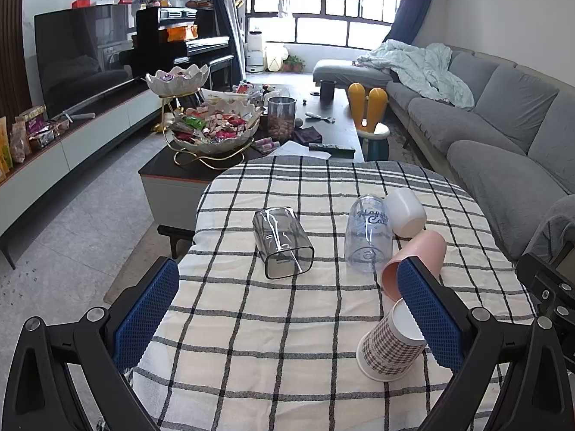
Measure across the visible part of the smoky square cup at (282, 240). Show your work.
Physical size ≈ 10.6 cm
Opposite edges: (272, 207), (293, 276)
Size in the image = √((293 − 272)² + (276 − 207)²) = 72 px
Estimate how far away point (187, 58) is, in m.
2.198
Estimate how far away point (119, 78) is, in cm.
188.1
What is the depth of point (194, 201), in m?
0.773
